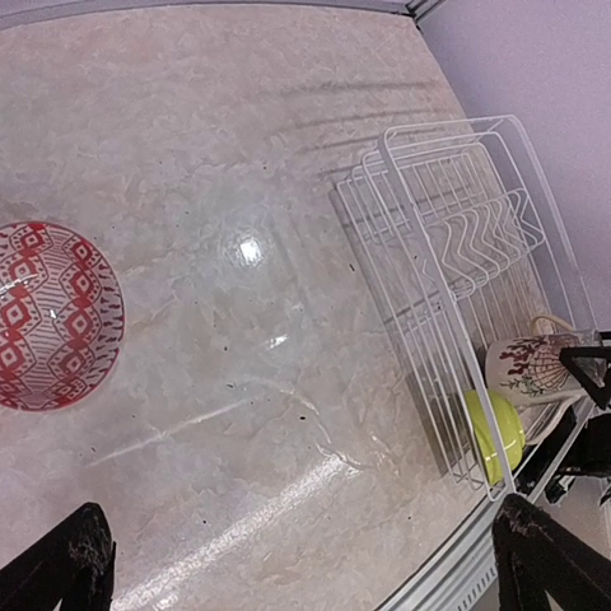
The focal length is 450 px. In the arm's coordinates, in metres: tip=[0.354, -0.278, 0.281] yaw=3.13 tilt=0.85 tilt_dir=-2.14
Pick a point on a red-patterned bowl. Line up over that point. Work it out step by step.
Red-patterned bowl: pixel (35, 315)
Spot straight below the gripper: (120, 445)
Error right in the picture ≈ -0.071 m
Error up in the picture ≈ 0.090 m
Picture right, in the arm's axes = (cos(yaw), sin(yaw)) = (cos(3.13), sin(3.13)) = (-1.000, 0.012)
Picture up, in the arm's axes = (-sin(yaw), cos(yaw)) = (-0.012, -1.000)
Move = error right × picture right + error up × picture up = -0.071 × (-1.000, 0.012) + 0.090 × (-0.012, -1.000) = (0.070, -0.091) m
New position = tip + move = (0.354, -0.278) + (0.070, -0.091) = (0.424, -0.369) m
Distance to move = √(0.070² + (-0.091)²) = 0.115 m
Lined up to begin with (within 0.02 m)? 0.115 ≥ 0.02, so no
